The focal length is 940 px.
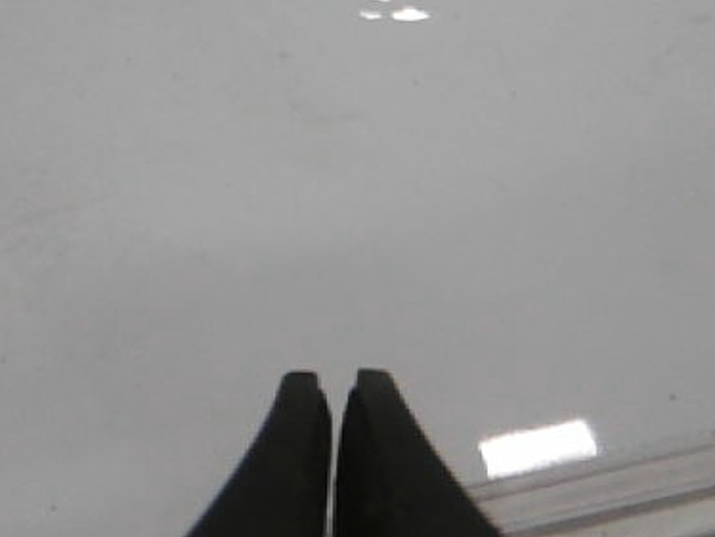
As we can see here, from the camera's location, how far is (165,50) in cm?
20.3

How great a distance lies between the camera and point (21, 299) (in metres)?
0.200

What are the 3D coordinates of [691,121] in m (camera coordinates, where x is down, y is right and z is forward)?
(-0.030, 0.067, 0.189)

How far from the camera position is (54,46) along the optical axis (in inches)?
8.09

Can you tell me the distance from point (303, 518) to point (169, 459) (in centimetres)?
11.8

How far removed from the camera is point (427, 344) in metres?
0.191

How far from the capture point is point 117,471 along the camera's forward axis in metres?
0.195

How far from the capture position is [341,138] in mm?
197

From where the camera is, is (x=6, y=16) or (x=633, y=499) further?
(x=6, y=16)

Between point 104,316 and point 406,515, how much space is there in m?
0.129

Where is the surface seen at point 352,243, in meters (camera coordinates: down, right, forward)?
(-0.005, -0.001, 0.194)

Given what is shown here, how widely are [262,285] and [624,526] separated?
0.270ft

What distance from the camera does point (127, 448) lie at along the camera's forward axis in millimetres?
195

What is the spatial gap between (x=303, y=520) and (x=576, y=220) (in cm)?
12.2

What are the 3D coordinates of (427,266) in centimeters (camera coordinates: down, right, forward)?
(0.0, 1.4, 19.2)

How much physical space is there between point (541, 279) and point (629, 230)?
0.020 m

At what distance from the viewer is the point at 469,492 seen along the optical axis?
0.618ft

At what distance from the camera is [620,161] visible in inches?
7.48

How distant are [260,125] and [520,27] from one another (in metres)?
0.059
